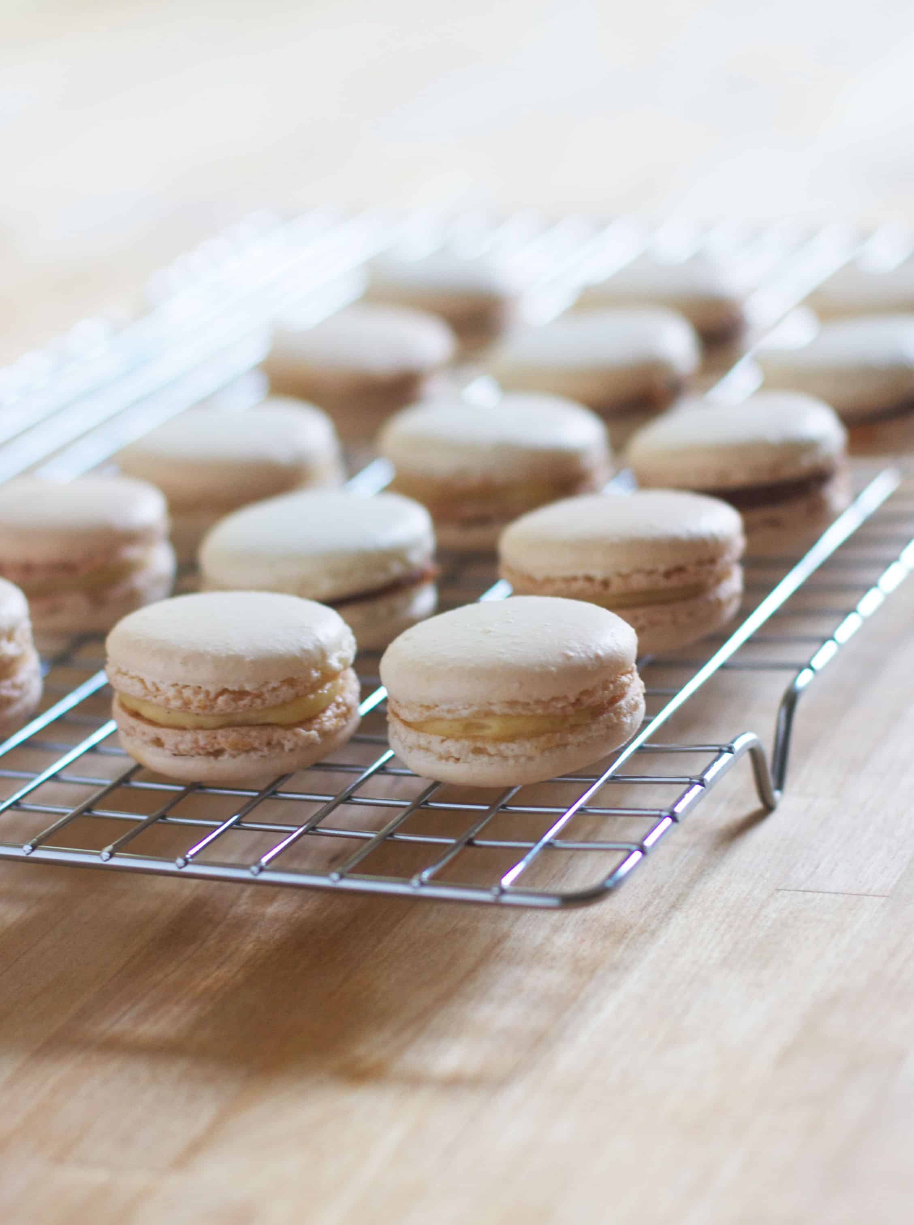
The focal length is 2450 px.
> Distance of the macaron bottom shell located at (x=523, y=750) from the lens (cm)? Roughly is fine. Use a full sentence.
Along the camera's viewing axis, the macaron bottom shell located at (x=523, y=750) is 42 centimetres out.
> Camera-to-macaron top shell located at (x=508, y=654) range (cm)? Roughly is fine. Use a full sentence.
Seen from the camera, the macaron top shell located at (x=508, y=654) lies at a depth of 42 centimetres.
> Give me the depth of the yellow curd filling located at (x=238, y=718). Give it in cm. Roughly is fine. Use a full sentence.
In this image, the depth of the yellow curd filling located at (x=238, y=718) is roughly 43 centimetres.
